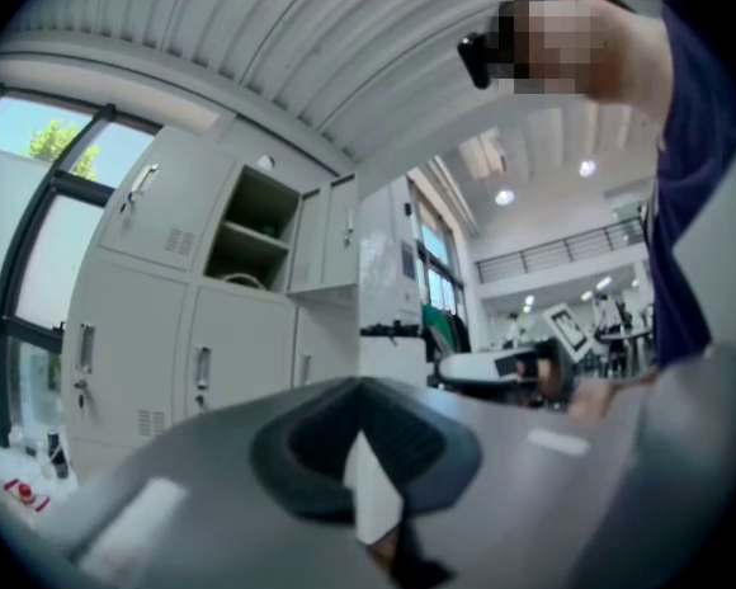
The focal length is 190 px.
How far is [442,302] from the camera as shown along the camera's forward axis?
3.842m

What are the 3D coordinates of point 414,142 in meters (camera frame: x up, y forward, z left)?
(1.162, 1.209, -0.372)

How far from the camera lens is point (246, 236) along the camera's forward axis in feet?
1.858

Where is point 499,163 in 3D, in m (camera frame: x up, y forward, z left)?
(3.006, 3.415, -3.113)

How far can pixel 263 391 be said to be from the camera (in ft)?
1.514

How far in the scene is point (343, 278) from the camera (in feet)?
1.647

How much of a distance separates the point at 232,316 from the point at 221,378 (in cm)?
16.5

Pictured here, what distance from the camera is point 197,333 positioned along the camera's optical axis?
36.5 centimetres

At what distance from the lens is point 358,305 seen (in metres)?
0.815

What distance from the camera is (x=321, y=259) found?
542mm

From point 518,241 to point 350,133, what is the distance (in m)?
6.116

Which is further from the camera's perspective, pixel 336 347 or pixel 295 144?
pixel 295 144

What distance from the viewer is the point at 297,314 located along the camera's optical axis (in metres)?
0.593

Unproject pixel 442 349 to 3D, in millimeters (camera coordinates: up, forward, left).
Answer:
(-612, 2016, -819)

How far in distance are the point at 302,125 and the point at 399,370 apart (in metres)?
1.880

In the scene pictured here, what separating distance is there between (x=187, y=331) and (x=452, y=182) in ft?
17.661

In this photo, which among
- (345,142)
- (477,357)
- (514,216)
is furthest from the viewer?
(514,216)

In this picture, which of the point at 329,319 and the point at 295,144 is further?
the point at 295,144

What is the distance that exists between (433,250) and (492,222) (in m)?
3.509

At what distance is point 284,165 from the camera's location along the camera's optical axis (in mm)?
1154

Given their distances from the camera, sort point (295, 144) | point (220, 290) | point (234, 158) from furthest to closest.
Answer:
1. point (295, 144)
2. point (234, 158)
3. point (220, 290)

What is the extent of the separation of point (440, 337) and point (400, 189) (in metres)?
2.180

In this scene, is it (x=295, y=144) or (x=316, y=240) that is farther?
(x=295, y=144)
